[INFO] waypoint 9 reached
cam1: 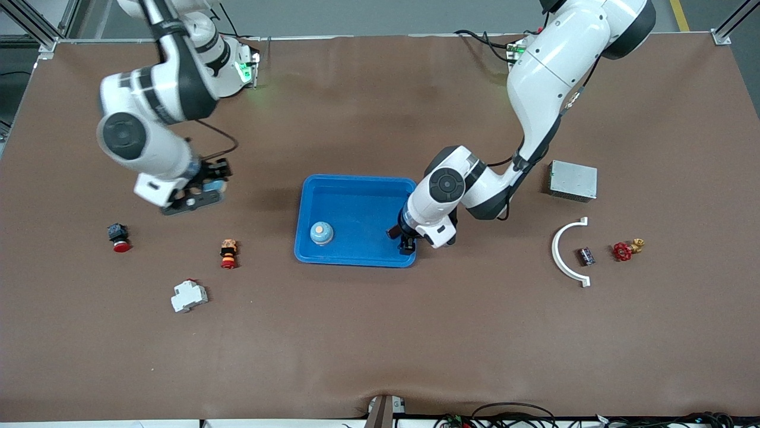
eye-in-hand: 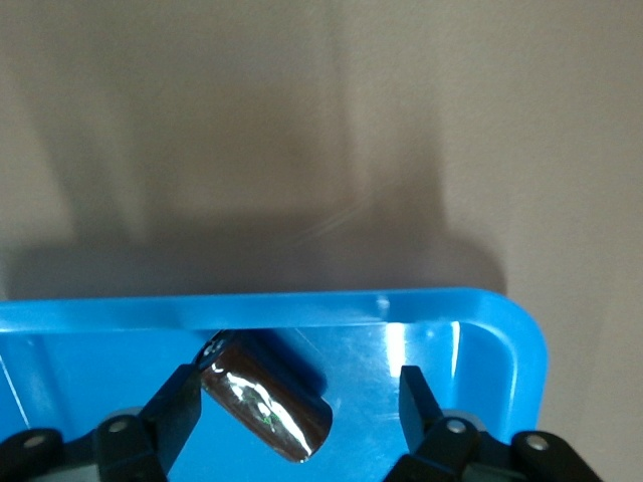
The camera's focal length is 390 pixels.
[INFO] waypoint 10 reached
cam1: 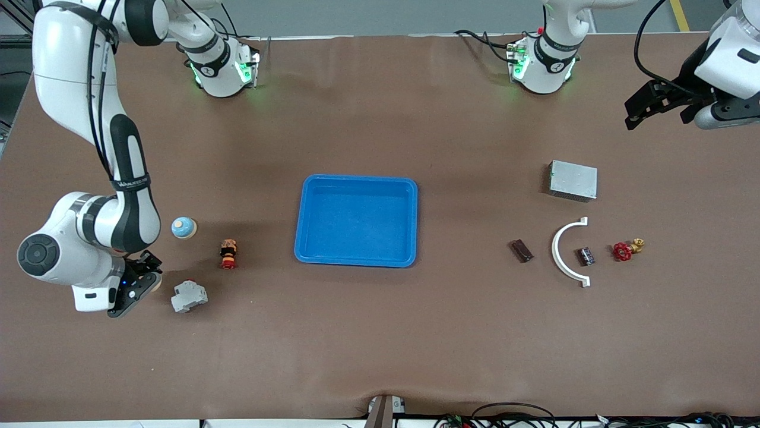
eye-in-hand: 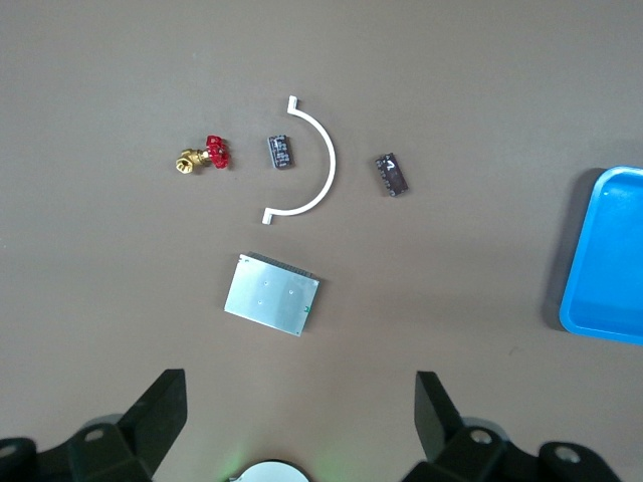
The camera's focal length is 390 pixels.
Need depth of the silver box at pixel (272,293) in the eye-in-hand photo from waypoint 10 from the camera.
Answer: The camera is separated from the silver box at pixel (272,293) in the eye-in-hand photo from waypoint 10 by 61.7 cm.
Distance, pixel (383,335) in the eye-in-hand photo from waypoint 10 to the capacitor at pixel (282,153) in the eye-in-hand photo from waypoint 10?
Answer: In the real scene, pixel (383,335) in the eye-in-hand photo from waypoint 10 and the capacitor at pixel (282,153) in the eye-in-hand photo from waypoint 10 are separated by 34.0 cm, point to point.
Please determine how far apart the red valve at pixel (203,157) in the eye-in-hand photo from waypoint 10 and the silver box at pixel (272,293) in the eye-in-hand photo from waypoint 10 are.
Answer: The segment joining the red valve at pixel (203,157) in the eye-in-hand photo from waypoint 10 and the silver box at pixel (272,293) in the eye-in-hand photo from waypoint 10 has a length of 23.7 cm.
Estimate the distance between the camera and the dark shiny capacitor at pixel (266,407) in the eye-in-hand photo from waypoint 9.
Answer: From where the picture was taken, the dark shiny capacitor at pixel (266,407) in the eye-in-hand photo from waypoint 9 is about 15.8 cm away.
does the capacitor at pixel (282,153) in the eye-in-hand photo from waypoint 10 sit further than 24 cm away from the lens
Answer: Yep
